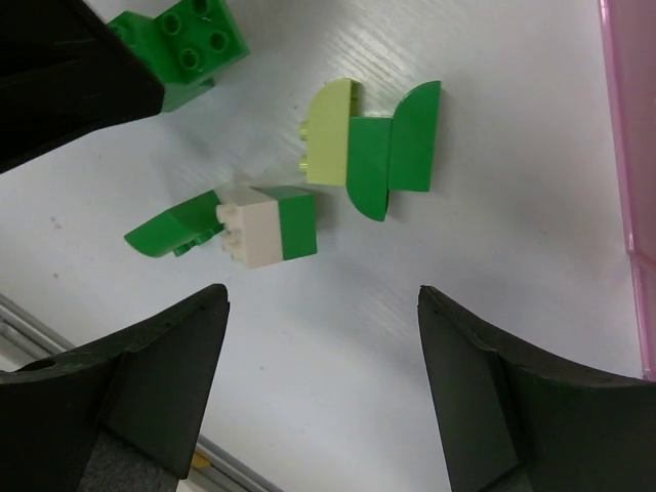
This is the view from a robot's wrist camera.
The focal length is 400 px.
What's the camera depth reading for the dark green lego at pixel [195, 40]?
~17.9 cm
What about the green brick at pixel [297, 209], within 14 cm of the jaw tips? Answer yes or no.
Yes
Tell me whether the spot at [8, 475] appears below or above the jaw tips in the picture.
Below
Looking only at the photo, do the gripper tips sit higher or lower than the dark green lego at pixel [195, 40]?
Lower
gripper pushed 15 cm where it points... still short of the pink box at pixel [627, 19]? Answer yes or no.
No
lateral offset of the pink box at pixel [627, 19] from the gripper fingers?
Right 12.9 cm
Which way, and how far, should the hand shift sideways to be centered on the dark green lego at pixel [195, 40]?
Left 5.9 cm
